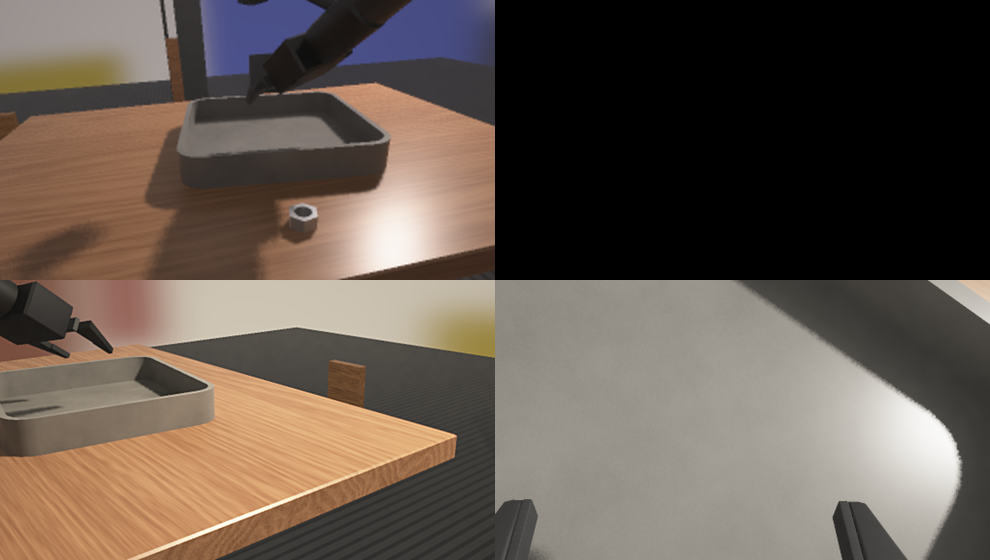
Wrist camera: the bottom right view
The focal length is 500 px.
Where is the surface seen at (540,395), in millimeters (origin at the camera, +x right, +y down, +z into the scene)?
(-77, -9, 181)

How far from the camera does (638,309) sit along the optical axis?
0.196 metres

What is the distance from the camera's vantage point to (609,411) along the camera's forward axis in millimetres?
187

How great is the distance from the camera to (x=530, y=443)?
0.178 meters

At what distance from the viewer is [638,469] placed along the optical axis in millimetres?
188

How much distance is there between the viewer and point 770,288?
212 mm

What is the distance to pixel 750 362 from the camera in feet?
0.674

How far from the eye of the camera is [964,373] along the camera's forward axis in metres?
0.227

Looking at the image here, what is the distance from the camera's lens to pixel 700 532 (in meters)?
0.191

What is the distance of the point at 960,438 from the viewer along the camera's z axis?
22.7 centimetres
